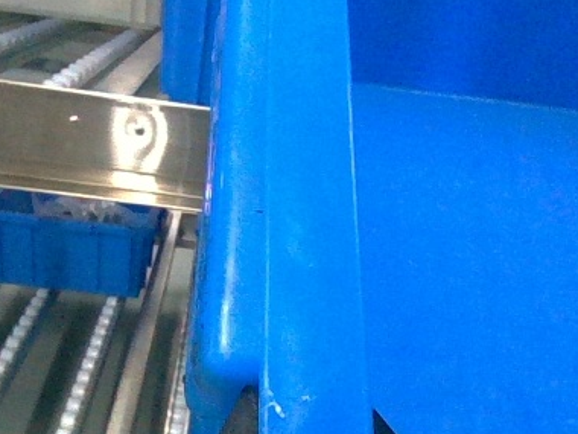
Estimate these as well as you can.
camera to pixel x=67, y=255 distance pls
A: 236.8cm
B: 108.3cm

B

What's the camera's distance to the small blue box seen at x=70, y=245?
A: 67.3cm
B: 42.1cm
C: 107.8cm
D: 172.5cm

C

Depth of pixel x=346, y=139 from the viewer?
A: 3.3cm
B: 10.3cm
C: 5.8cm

B

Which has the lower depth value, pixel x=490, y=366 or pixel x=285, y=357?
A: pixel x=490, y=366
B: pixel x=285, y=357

B

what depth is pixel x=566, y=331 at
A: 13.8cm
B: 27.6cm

B

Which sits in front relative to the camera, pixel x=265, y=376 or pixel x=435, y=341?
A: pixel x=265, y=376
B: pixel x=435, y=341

A

